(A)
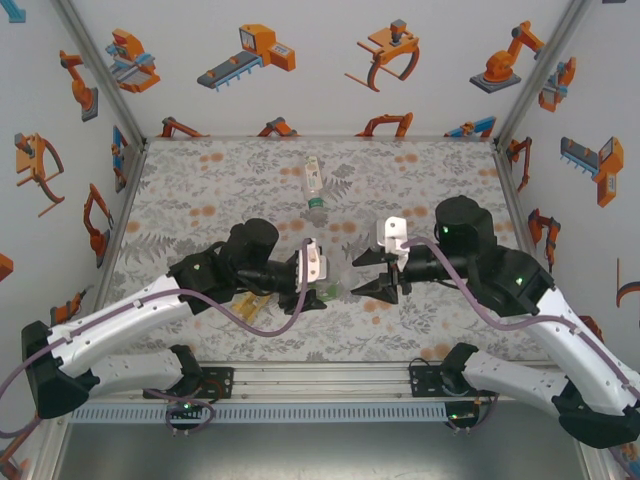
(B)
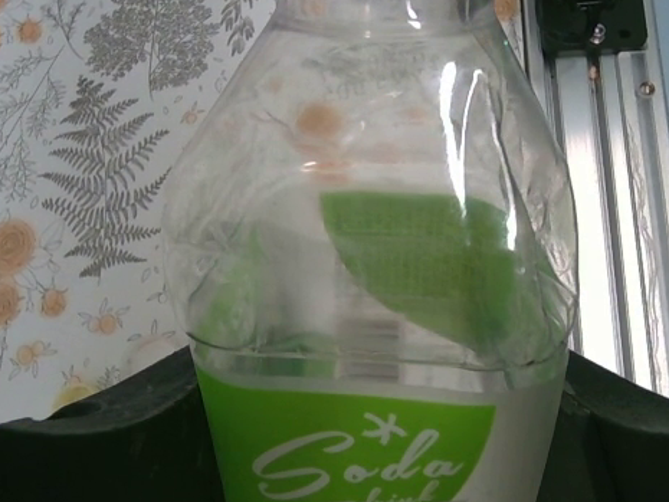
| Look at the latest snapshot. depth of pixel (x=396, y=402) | 0.070 m |
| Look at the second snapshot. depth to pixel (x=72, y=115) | 0.434 m |
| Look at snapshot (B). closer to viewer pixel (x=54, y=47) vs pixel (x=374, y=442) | Pixel (x=374, y=442) |
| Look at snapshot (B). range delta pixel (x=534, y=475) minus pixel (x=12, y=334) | -0.326 m |
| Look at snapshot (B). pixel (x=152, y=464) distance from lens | 0.068 m |
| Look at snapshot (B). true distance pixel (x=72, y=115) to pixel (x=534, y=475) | 0.441 m |
